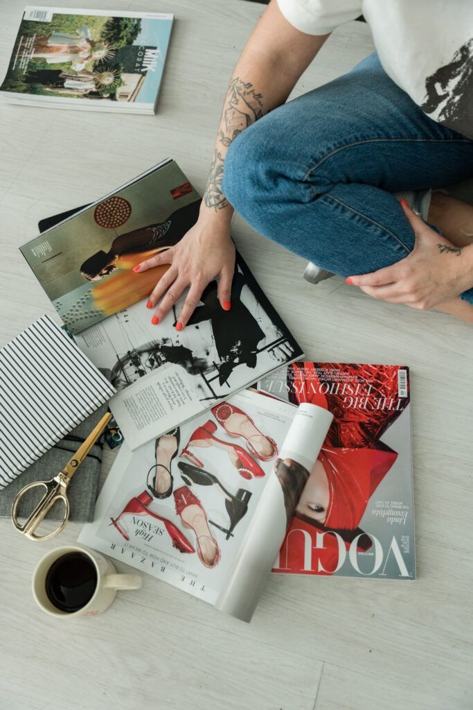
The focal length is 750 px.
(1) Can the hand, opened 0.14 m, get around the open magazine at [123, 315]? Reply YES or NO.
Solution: NO.
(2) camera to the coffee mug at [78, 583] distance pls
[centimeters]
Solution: ~86.0 cm.
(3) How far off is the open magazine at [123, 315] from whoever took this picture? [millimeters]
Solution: ~1039 mm.
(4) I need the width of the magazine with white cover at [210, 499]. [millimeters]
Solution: ~218 mm.
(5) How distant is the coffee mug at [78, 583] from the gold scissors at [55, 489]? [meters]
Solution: ~0.120 m.
